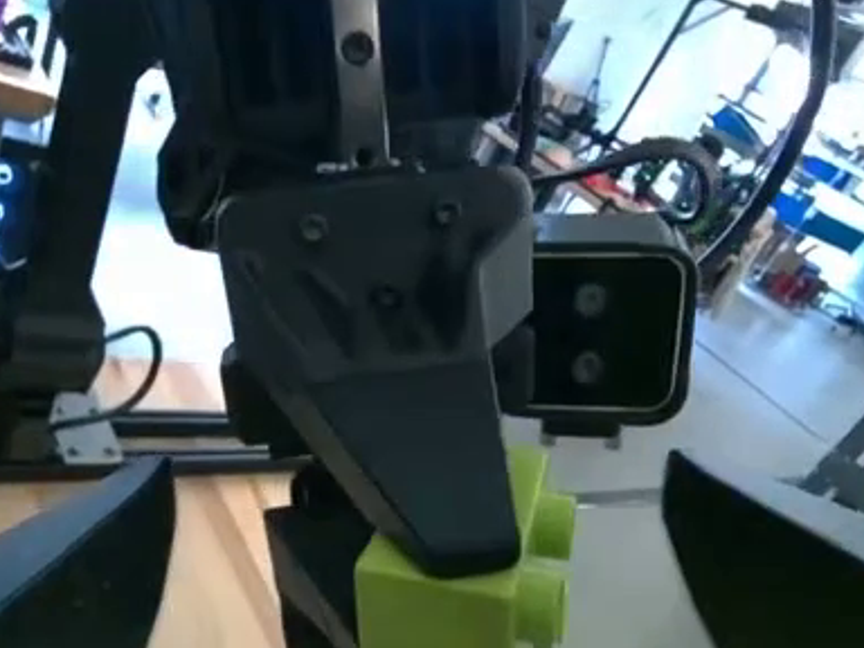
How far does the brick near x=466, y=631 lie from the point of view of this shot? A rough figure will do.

Around 0.09m

